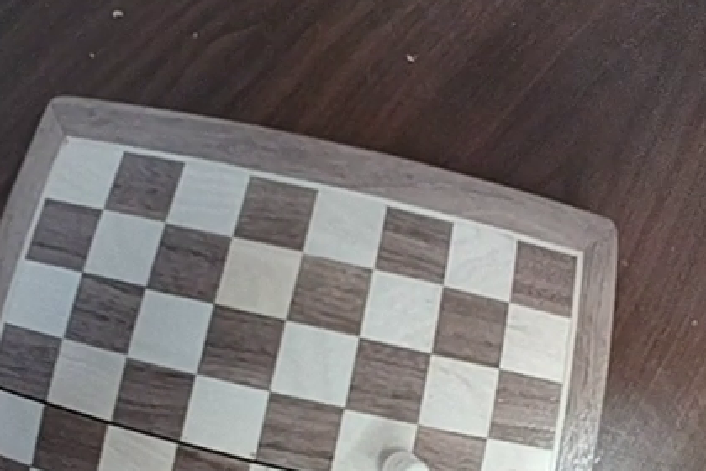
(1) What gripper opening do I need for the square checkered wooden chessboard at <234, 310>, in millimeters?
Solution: 120
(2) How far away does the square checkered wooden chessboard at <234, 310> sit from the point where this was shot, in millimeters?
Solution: 231
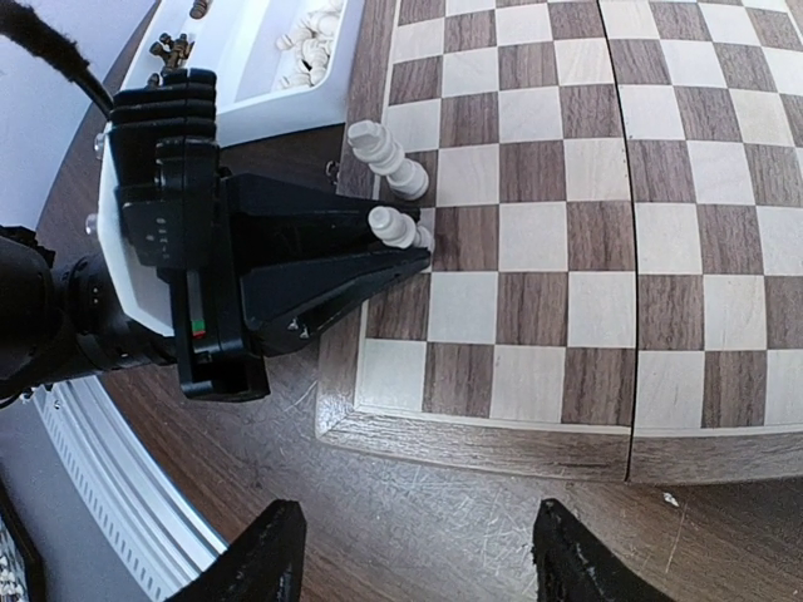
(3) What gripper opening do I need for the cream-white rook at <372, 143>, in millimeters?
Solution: 15
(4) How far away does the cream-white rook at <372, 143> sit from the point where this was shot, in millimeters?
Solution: 153
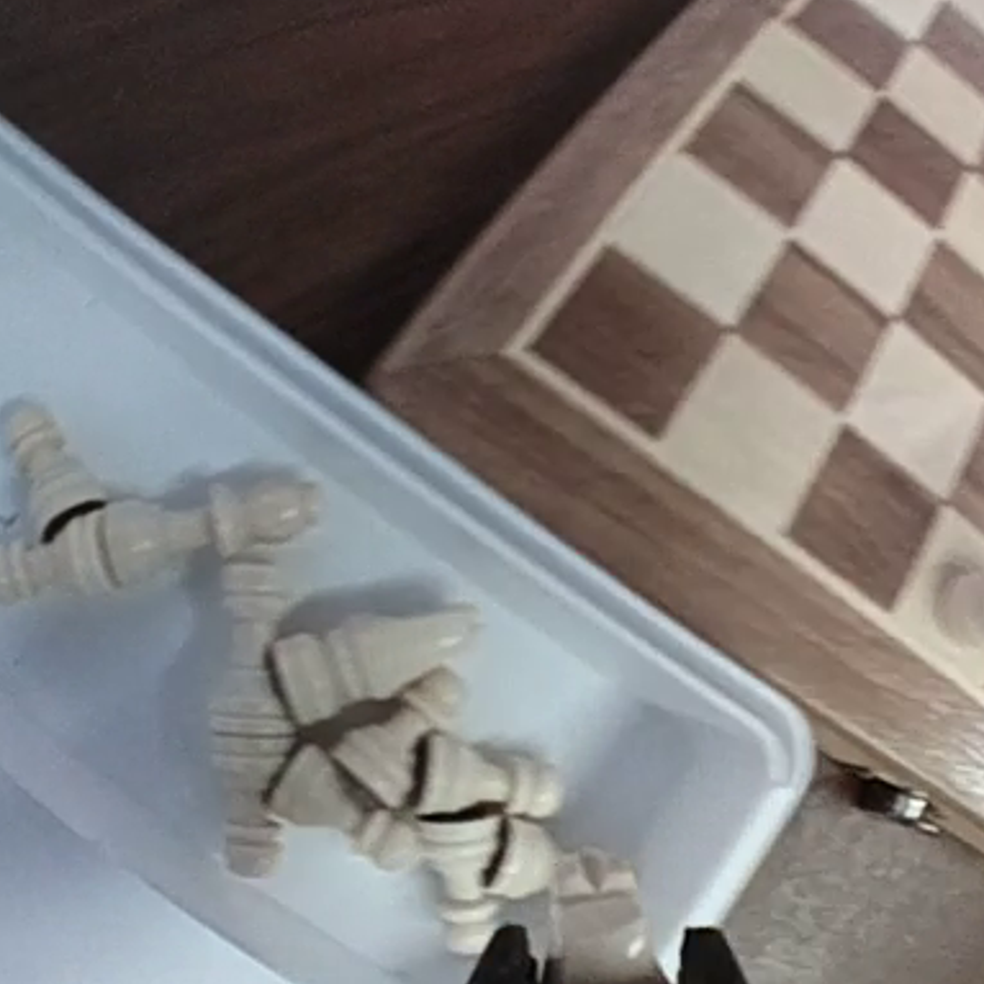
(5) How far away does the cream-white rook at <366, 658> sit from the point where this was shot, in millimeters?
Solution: 154
